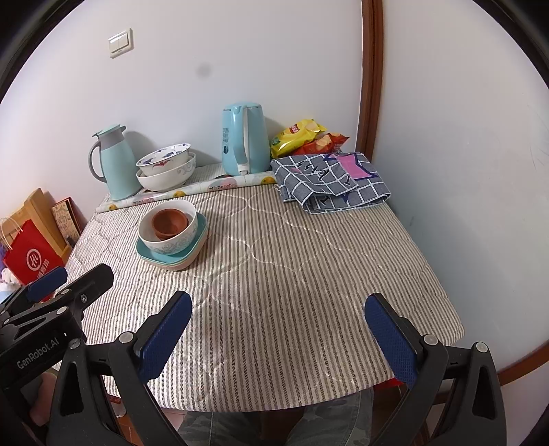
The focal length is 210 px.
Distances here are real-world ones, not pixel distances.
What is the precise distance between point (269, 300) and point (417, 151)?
54.1 centimetres

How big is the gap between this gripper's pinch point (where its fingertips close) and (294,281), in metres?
0.22

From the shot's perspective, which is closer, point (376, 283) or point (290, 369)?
point (290, 369)

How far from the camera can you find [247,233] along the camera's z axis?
1.404ft

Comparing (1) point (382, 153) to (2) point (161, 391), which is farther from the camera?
(1) point (382, 153)

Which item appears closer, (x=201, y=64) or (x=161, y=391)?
(x=161, y=391)

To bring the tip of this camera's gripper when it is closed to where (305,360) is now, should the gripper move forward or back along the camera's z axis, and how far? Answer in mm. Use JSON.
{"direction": "forward", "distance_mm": 123}

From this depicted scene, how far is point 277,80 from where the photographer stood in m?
0.54

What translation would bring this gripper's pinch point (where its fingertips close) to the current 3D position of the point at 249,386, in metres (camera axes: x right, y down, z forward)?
(-0.040, 0.166, 0.096)

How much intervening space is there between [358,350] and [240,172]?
0.50 meters

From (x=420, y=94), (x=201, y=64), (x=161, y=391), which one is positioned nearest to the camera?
(x=161, y=391)

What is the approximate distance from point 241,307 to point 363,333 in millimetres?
193

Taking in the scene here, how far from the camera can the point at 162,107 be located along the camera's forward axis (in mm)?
513

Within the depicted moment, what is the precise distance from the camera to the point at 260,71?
0.51 metres

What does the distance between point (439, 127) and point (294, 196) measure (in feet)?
1.35

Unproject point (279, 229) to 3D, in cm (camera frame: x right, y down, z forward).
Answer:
(0.1, -1.0, 43.7)

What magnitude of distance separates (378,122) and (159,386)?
2.955 feet

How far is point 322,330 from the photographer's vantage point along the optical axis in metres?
0.28

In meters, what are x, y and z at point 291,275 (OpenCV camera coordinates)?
(0.021, 0.070, 0.355)

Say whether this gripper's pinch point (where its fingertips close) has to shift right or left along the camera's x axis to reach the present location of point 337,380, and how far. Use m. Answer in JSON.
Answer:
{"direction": "right", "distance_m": 0.078}

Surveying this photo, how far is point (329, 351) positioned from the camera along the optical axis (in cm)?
26.0

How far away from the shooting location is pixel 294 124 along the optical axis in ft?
2.00

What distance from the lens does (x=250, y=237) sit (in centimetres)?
41.9

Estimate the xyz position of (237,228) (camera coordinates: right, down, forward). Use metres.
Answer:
(-0.089, -0.011, 0.442)

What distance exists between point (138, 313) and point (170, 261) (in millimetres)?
115

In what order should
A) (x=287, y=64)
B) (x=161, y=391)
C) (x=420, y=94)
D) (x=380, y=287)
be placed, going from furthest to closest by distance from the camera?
(x=287, y=64) > (x=420, y=94) > (x=380, y=287) > (x=161, y=391)

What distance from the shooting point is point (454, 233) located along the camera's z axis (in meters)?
0.38
